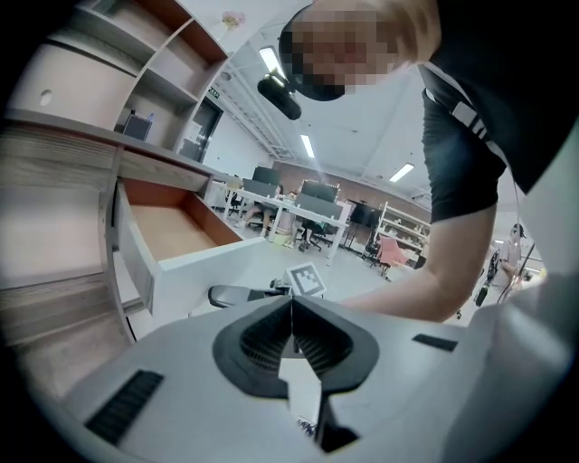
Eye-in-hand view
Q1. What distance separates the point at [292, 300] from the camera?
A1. It's 0.10 metres away.

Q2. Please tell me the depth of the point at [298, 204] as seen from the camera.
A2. Estimated at 2.23 metres.

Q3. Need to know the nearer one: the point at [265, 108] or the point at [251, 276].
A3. The point at [251, 276] is the nearer one.

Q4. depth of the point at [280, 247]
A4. Around 2.19 metres.

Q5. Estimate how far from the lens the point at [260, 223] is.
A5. Roughly 2.63 metres.

